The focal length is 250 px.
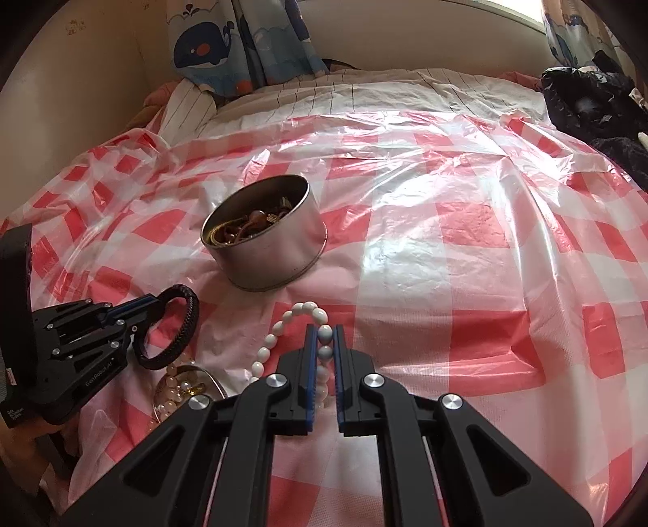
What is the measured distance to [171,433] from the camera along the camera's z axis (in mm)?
49

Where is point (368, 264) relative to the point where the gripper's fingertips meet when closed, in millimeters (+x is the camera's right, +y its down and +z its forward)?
(28, -42, 38)

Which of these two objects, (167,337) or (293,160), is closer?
(167,337)

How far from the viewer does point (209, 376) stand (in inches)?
5.50

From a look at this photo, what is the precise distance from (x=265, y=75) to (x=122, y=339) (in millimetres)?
933

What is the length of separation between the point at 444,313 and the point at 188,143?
22.60 inches

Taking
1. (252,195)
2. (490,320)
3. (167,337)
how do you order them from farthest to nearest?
(252,195)
(167,337)
(490,320)

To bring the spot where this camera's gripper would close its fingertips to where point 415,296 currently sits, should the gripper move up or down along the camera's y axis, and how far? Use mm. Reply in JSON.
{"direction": "up", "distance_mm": 22}

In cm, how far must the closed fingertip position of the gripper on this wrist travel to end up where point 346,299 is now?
3.3

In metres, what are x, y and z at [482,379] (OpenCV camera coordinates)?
(0.083, 0.057, 0.104)

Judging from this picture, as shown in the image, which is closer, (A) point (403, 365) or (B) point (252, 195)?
(A) point (403, 365)

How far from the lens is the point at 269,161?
32.4 cm

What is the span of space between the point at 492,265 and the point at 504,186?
0.113 m

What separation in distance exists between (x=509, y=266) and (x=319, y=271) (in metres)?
0.138

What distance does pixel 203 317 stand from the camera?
176mm

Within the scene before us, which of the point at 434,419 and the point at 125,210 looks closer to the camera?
the point at 434,419

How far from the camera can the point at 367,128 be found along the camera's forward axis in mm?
372

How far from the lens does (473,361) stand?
4.45 inches

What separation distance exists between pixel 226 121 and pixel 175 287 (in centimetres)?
65.4

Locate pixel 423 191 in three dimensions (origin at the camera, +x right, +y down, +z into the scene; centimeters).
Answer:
(9.2, -7.5, 21.4)

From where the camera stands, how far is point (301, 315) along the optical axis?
0.501 ft

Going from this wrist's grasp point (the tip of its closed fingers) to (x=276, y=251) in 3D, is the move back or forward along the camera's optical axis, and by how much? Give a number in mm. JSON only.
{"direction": "forward", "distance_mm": 40}

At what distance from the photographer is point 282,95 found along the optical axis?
59.6 cm

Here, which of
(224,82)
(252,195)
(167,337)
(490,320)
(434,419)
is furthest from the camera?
(224,82)

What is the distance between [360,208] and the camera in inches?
8.55

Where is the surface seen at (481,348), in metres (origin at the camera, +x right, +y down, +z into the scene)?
(0.088, 0.043, 0.116)

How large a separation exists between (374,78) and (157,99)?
2.393 feet
